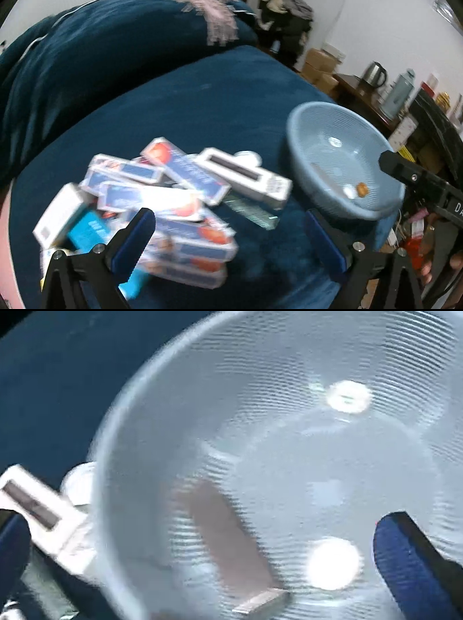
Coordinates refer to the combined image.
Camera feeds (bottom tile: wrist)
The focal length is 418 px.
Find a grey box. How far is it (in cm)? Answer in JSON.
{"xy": [230, 549], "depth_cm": 23.8}
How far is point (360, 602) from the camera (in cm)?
20.3
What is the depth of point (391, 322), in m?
0.27
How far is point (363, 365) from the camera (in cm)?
29.5
